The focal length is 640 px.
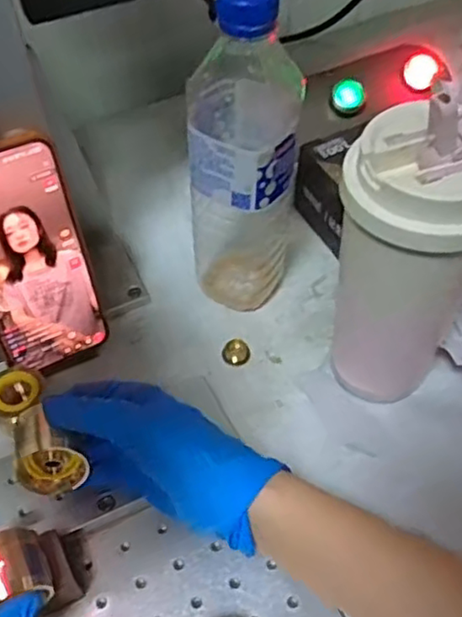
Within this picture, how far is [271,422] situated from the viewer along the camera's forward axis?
43.7 centimetres

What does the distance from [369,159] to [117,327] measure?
0.794 ft

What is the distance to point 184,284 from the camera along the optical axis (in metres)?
0.518

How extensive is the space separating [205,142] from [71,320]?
156 mm

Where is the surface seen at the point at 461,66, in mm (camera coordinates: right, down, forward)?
(212, -219, 625)

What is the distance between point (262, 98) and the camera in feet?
1.391

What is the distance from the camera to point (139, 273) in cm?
52.8

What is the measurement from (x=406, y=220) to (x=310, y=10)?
0.571 metres

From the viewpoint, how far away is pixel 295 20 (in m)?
0.805

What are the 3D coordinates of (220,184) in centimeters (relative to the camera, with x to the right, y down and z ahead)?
(-0.7, -7.5, 40.7)

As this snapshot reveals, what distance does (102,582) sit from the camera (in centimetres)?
36.1

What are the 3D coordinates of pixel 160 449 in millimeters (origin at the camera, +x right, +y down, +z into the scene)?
(-37, 73, 321)

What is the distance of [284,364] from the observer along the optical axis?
46.8cm

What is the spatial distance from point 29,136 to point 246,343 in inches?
8.22

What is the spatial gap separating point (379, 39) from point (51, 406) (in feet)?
1.594

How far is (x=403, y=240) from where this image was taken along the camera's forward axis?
31.7 cm

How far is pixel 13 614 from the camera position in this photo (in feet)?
0.971

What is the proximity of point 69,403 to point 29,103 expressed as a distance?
0.558ft
